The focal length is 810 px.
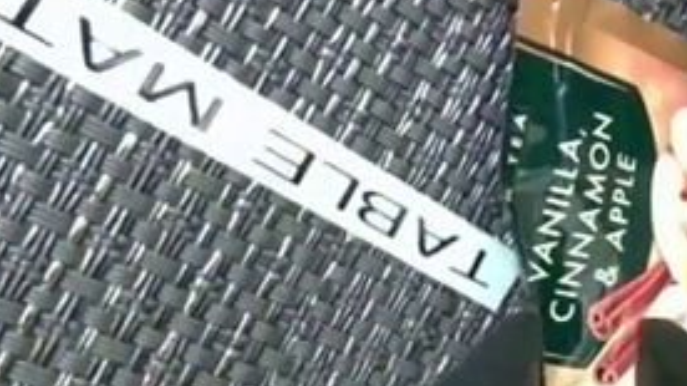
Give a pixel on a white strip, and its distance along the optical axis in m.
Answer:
[153,88], 0.098 m

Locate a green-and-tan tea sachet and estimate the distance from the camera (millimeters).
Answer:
[635,190], 130 millimeters

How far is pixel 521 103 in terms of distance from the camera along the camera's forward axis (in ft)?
0.398

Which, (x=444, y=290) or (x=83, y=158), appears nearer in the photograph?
(x=83, y=158)

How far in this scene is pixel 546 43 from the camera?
12.2 centimetres

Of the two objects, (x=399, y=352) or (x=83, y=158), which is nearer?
(x=83, y=158)

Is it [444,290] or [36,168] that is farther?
[444,290]

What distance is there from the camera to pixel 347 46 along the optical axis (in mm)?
111

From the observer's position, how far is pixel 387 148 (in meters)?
0.115

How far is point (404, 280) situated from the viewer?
11.8 cm

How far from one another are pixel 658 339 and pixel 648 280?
0.150ft

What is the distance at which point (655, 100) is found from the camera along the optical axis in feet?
0.431

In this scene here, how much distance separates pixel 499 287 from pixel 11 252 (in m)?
0.067

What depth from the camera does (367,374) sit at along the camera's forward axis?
0.115m

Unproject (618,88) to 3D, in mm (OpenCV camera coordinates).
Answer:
(45, -18, 128)

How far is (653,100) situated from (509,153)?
0.101ft

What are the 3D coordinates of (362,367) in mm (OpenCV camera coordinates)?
(3, 24, 115)

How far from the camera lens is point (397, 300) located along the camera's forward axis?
0.118m

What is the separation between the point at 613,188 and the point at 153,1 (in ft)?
0.246
